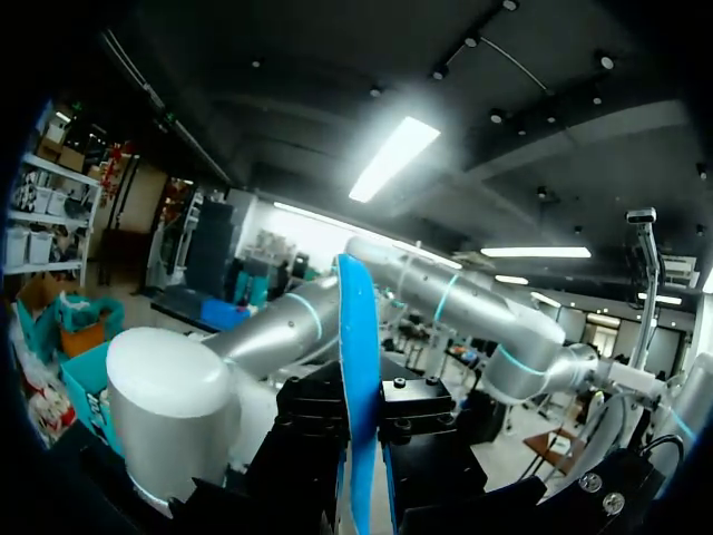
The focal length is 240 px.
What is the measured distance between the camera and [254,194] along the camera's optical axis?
4.457 metres

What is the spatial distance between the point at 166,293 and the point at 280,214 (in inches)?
142.04

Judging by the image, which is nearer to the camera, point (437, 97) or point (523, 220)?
point (437, 97)

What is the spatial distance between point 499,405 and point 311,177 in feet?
15.008

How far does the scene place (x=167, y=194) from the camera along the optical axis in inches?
109.67

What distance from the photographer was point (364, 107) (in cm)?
209.6

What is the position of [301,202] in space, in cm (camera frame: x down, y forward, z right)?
(-143.5, 449.8, -123.6)

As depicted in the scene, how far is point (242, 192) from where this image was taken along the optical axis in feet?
14.372

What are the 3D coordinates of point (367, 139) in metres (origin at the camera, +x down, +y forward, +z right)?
(-1.695, 2.653, 0.056)

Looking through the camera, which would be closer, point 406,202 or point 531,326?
point 531,326

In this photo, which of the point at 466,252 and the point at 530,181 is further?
the point at 466,252

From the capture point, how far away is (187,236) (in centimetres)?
315.6

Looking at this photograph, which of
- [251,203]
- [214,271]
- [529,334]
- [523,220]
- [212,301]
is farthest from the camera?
[251,203]

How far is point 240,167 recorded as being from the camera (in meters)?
3.869

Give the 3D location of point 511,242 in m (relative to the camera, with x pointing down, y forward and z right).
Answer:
(-0.592, 3.830, 2.848)

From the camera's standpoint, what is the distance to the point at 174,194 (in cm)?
284.7

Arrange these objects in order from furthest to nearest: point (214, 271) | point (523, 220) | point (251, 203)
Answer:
1. point (251, 203)
2. point (523, 220)
3. point (214, 271)

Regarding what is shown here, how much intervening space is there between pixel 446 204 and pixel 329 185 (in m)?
2.231

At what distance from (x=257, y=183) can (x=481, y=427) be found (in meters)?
5.386

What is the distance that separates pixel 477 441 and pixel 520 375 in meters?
2.112

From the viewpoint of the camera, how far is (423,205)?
393.0 cm

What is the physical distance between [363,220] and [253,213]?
2.339 metres

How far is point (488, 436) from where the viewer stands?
1.645m
